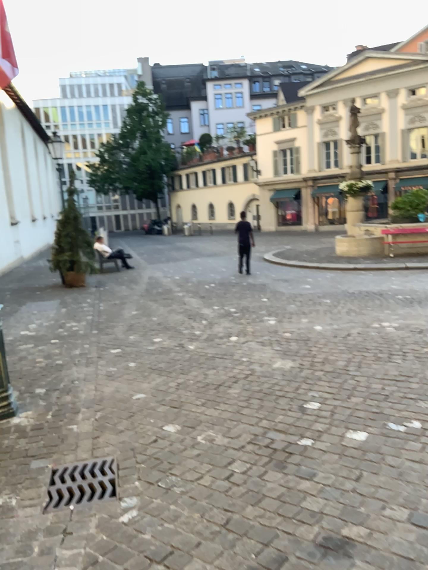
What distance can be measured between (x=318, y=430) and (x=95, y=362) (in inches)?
106

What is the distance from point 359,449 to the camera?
276cm

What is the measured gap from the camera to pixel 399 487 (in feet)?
7.71

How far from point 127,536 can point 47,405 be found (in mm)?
2025

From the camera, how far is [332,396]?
3.63m

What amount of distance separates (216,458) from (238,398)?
3.23ft

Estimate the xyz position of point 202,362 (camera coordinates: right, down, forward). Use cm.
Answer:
(-10, 84, 474)

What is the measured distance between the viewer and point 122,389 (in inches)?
163

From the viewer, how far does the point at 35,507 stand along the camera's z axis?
239 cm

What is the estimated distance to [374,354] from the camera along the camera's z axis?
4605 millimetres

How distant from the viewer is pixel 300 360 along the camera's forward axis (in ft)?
15.0

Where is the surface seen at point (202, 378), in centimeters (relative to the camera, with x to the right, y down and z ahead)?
(-9, 89, 427)

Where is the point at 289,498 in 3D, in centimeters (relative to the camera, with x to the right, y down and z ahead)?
(37, 107, 232)

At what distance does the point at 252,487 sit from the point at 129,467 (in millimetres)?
744

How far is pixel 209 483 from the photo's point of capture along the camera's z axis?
2504 mm

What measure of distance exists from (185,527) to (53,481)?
3.01 feet

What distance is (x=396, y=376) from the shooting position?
3959 millimetres
